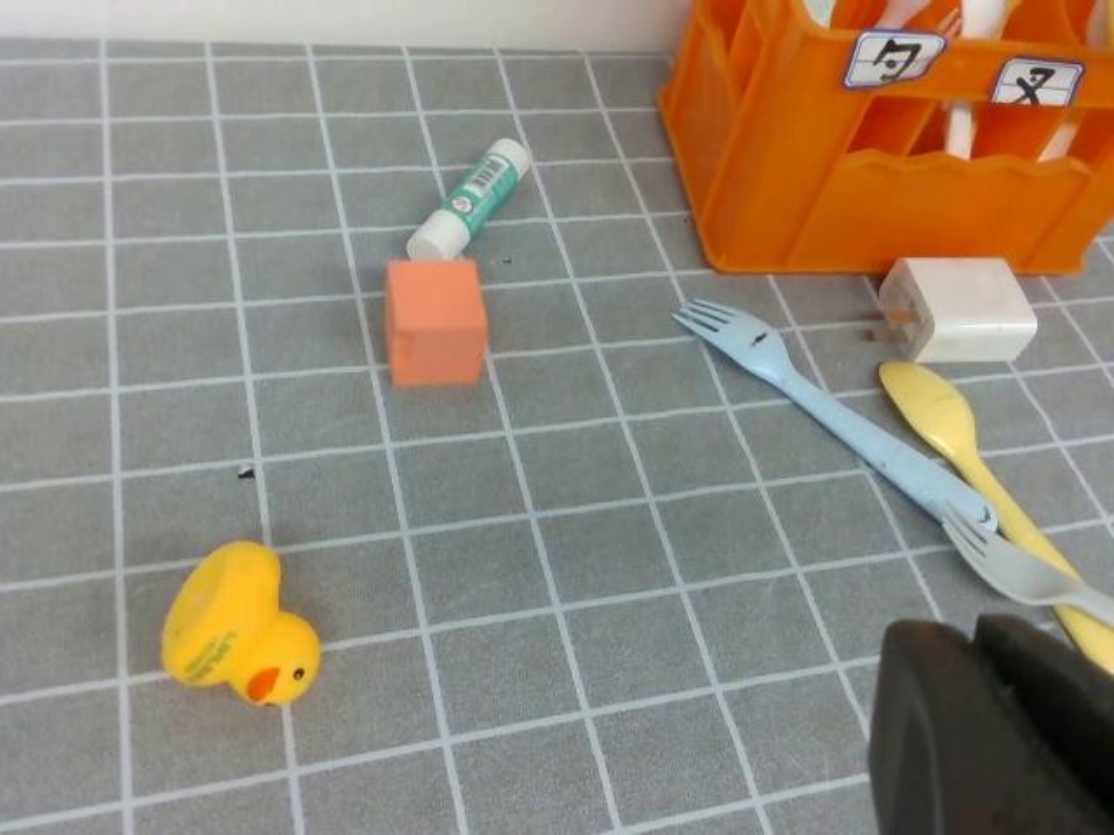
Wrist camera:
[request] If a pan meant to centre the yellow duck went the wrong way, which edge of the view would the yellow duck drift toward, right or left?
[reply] left
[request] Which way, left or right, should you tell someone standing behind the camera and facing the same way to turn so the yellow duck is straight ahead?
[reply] left
